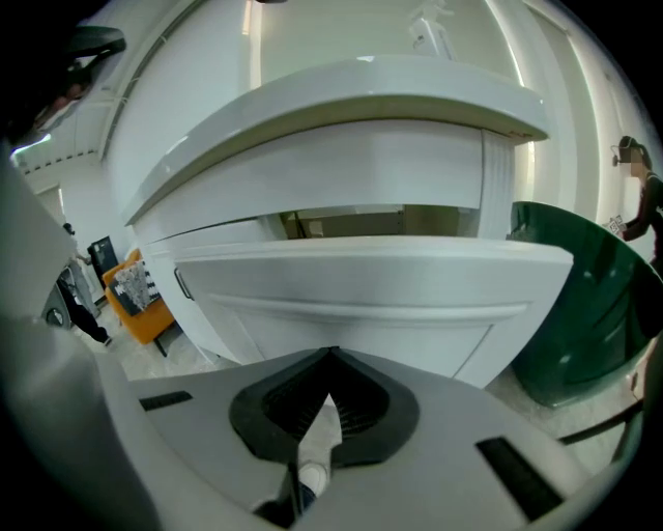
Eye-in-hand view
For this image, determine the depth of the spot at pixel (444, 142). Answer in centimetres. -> 11.2 cm
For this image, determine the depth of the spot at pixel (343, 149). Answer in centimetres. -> 14.3 cm
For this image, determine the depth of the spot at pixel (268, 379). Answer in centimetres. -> 6.2 cm
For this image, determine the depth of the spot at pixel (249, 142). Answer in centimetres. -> 14.3 cm
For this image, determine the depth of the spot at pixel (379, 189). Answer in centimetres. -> 15.7 cm
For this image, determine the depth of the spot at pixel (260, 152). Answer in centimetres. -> 15.9 cm
